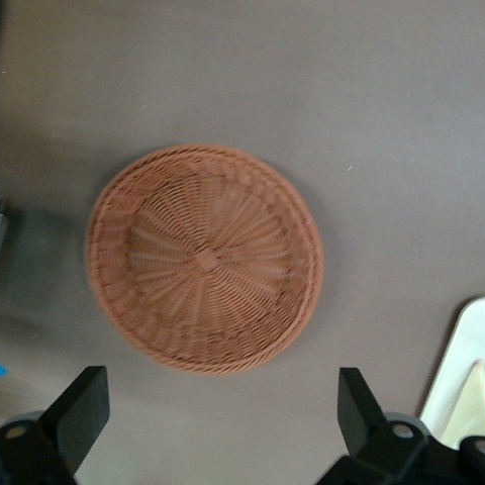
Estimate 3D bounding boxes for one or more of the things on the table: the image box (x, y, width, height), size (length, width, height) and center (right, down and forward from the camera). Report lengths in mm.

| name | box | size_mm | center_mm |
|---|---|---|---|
| round wicker basket | [86, 144, 237, 230] | [283, 282, 58] | [-48, 24, 503] |

